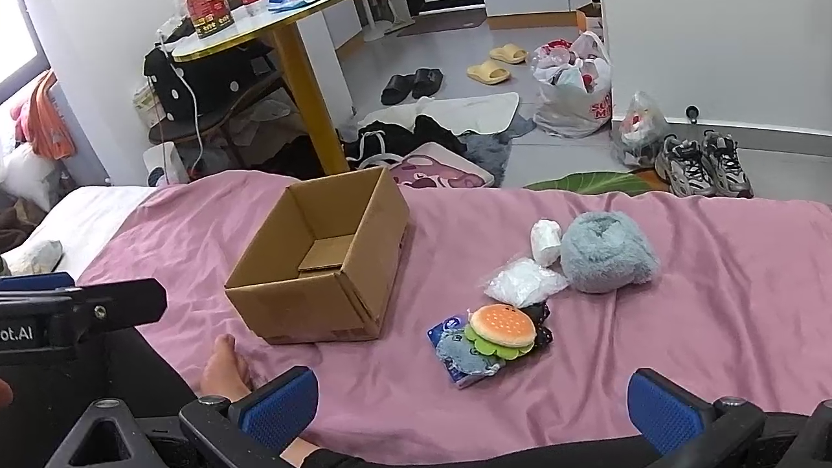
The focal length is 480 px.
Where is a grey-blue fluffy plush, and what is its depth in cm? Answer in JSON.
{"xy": [606, 252], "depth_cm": 40.5}
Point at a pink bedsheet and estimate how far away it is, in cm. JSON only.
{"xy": [772, 301], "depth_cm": 37.6}
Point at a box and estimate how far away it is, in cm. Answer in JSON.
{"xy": [322, 298], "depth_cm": 41.1}
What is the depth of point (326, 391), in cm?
42.1
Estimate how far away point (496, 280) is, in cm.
46.3
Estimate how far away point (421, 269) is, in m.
0.524
